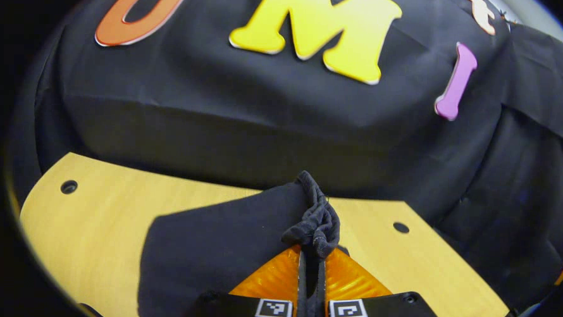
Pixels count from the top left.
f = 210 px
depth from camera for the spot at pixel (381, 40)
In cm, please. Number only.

37.0

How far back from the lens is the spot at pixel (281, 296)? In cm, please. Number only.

7.0

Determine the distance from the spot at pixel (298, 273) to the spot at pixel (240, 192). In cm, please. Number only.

40.4

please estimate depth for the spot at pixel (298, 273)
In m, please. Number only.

0.089

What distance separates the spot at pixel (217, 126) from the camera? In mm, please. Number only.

405

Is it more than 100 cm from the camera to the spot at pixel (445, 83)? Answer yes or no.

no

